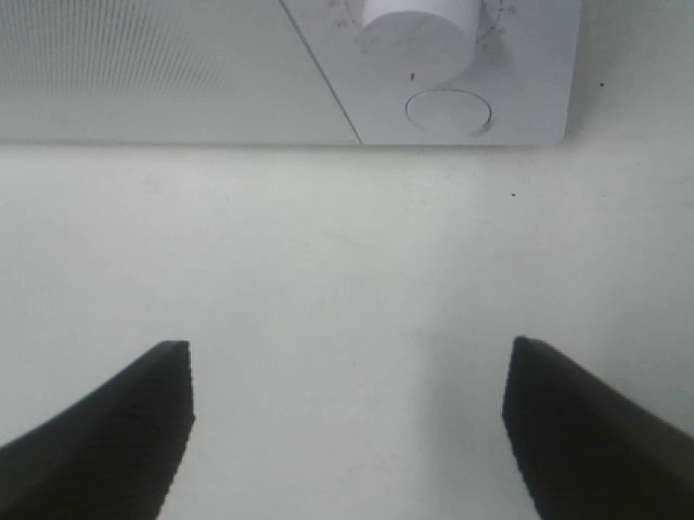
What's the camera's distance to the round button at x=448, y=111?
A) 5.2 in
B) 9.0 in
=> B) 9.0 in
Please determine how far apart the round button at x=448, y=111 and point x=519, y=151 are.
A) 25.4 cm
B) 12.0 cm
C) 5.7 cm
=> C) 5.7 cm
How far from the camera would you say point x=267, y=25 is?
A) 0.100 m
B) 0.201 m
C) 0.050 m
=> B) 0.201 m
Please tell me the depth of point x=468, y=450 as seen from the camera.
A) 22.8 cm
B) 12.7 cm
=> A) 22.8 cm
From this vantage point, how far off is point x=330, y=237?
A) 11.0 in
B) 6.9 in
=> A) 11.0 in
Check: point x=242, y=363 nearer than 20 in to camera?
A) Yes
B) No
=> A) Yes
